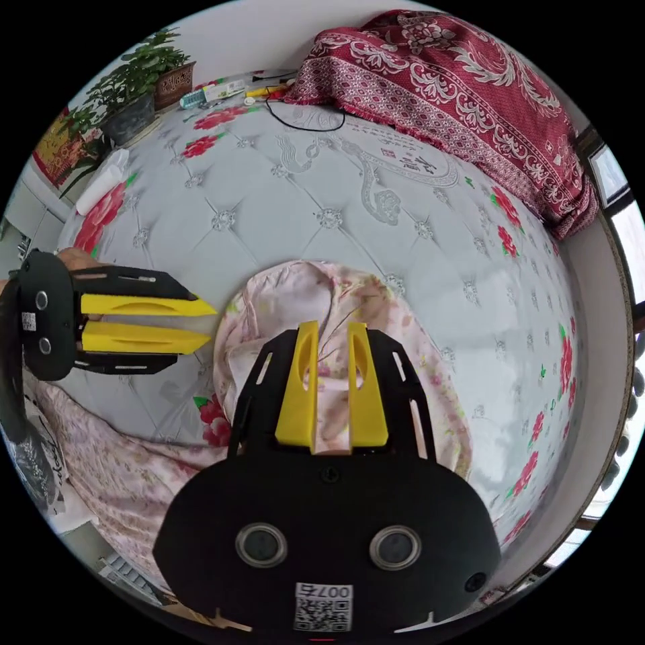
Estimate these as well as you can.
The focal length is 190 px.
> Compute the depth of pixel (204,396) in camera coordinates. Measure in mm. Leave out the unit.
164
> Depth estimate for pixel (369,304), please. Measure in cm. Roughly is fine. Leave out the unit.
20
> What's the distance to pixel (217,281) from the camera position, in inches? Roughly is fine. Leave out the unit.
7
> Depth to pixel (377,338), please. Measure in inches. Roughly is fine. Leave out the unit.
4
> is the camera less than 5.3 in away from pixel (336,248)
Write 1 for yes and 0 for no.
0
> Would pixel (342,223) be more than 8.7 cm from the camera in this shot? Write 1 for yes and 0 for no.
1
